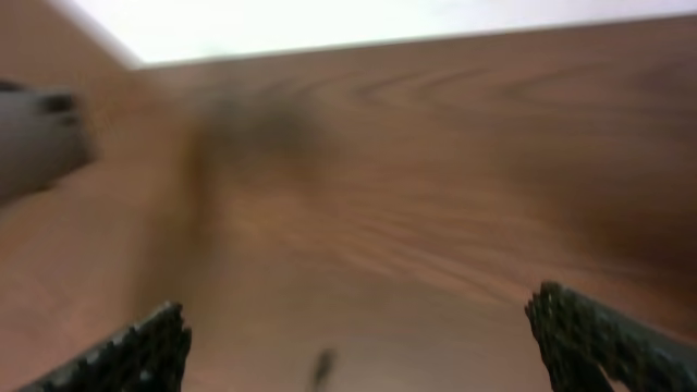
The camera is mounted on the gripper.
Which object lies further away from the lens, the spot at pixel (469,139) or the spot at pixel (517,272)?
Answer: The spot at pixel (469,139).
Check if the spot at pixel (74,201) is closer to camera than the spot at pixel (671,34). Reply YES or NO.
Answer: NO.
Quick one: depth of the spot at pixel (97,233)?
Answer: 62.9 centimeters.
